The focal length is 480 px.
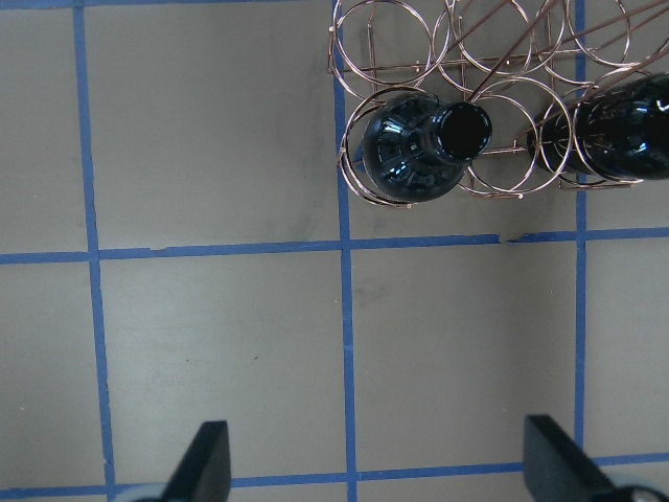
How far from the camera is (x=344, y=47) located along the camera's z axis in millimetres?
464

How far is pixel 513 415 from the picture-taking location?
500mm

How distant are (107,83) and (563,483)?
48.7 cm

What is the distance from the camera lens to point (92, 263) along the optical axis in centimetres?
47.0

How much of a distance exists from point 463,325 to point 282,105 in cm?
28.3

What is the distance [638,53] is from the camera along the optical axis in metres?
0.476

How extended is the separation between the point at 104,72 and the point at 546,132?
0.412m

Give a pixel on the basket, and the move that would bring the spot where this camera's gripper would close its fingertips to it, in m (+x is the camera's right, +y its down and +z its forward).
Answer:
(502,63), offset (0.145, -0.238, 0.306)

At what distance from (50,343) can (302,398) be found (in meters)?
0.255

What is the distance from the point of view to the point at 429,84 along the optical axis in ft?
1.542

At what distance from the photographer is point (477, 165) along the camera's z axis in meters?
0.479

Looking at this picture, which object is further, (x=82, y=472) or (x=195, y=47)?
(x=82, y=472)

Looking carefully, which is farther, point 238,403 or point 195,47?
point 238,403

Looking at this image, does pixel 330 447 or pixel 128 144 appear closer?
pixel 128 144

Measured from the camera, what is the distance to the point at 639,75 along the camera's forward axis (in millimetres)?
476

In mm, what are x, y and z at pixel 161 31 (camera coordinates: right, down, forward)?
(-169, -204, 455)

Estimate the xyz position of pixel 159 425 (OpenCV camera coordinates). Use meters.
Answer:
(-0.183, 0.179, 0.486)

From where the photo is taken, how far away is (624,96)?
0.329 meters
